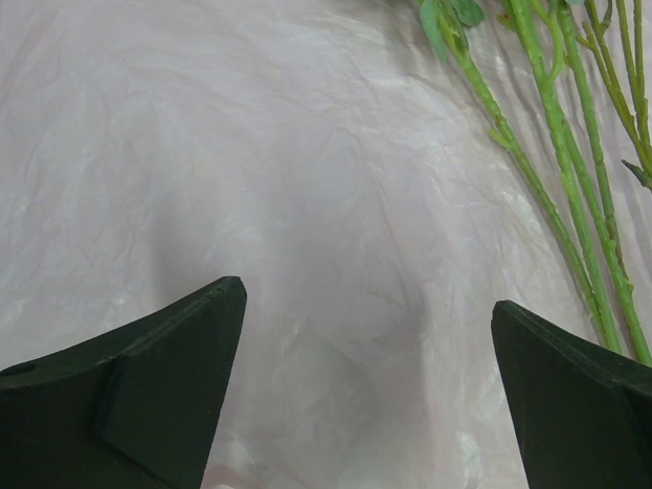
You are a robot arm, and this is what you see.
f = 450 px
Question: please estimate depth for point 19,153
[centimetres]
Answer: about 18.7 centimetres

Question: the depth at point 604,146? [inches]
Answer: about 8.8 inches

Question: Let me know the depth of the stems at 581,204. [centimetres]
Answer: about 21.3 centimetres

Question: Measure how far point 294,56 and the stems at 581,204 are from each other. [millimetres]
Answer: about 156 millimetres

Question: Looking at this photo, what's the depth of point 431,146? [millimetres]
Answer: about 210 millimetres

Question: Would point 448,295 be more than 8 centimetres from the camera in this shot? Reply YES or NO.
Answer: YES

